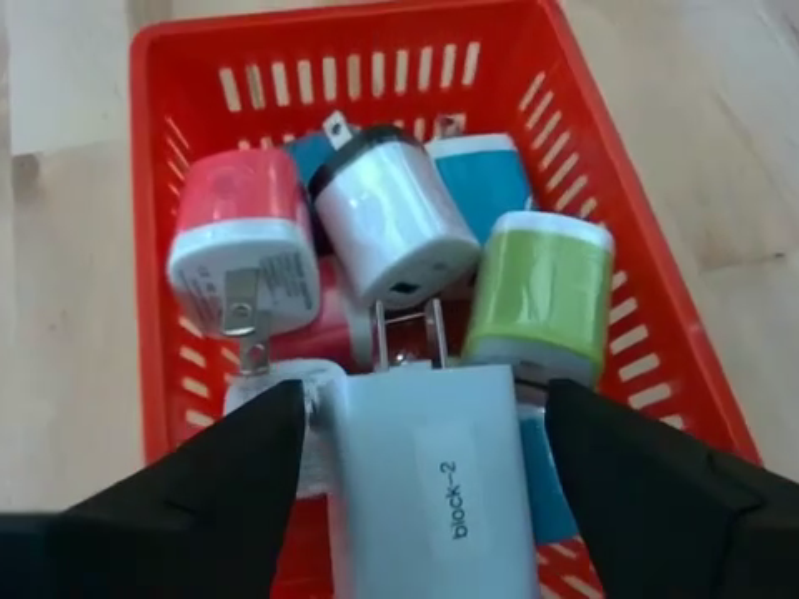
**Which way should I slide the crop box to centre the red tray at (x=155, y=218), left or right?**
left

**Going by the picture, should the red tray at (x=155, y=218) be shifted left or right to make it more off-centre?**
left

